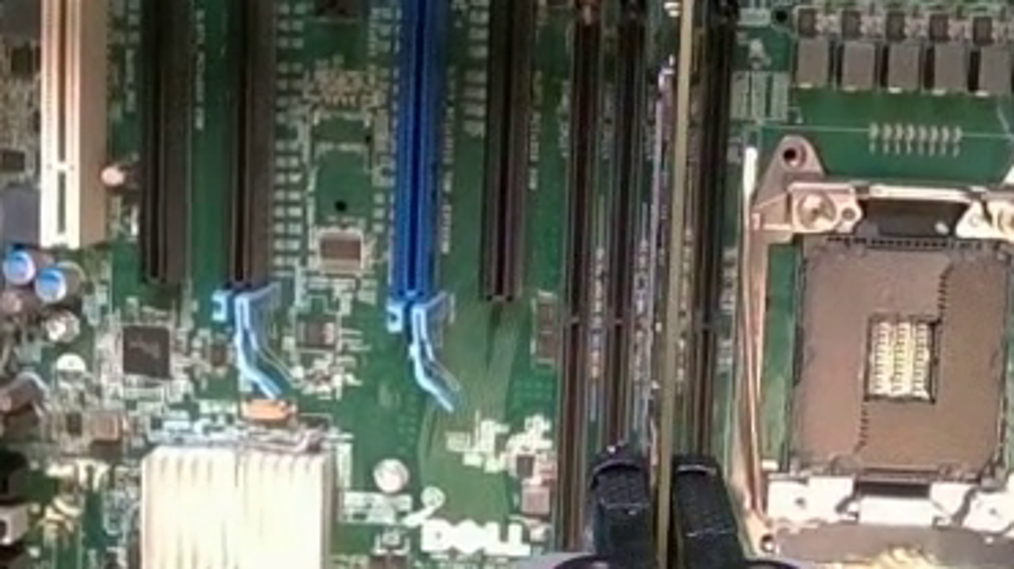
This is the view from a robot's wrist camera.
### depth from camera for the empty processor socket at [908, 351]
25.5 centimeters

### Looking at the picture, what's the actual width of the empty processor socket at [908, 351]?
4.8 centimeters

